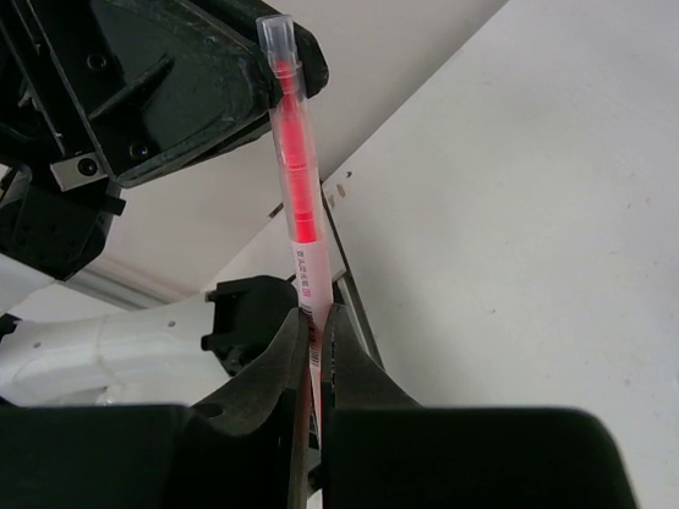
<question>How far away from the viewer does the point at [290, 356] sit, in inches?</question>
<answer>4 in</answer>
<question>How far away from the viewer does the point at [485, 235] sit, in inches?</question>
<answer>17 in</answer>
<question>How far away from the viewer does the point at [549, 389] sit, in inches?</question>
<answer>13 in</answer>
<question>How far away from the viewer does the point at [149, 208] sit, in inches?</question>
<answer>26 in</answer>
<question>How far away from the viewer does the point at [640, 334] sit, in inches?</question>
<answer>12 in</answer>
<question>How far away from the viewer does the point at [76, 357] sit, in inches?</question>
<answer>16 in</answer>
